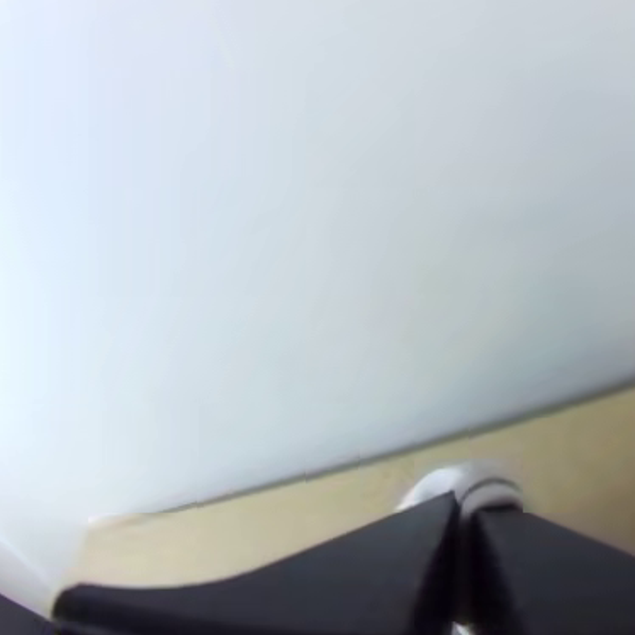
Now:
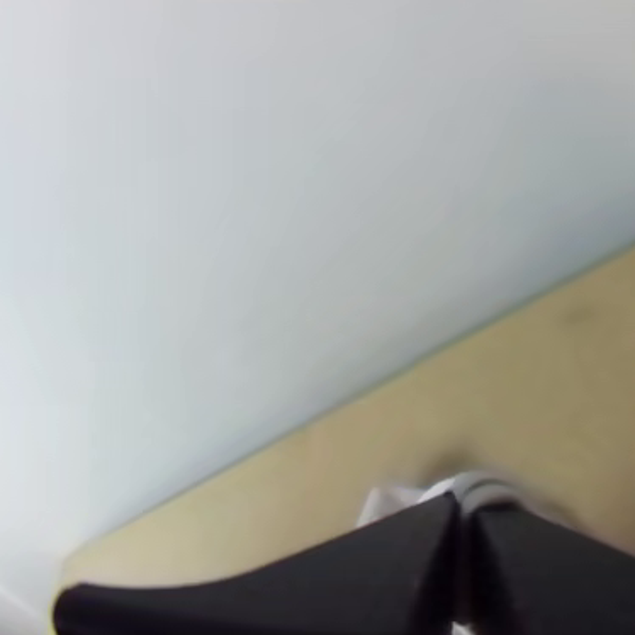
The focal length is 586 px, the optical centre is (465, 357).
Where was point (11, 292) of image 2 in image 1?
[96, 258]
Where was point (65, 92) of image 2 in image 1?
[221, 43]
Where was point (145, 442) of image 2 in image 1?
[215, 437]
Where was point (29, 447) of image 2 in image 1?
[78, 420]
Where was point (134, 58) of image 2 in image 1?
[320, 23]
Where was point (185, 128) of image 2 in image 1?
[363, 117]
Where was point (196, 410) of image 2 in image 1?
[284, 415]
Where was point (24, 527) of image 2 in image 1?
[50, 493]
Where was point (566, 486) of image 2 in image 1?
out of view
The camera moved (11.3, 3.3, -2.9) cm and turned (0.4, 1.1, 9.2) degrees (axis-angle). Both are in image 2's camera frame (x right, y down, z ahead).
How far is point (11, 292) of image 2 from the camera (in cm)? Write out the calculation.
Same point in image 1: (96, 258)
Lens distortion: too large to triangulate
Estimated depth ≈ 43.0 cm
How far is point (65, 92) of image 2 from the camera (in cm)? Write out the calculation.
Same point in image 1: (221, 43)
Lens distortion: too large to triangulate
Estimated depth ≈ 32.6 cm
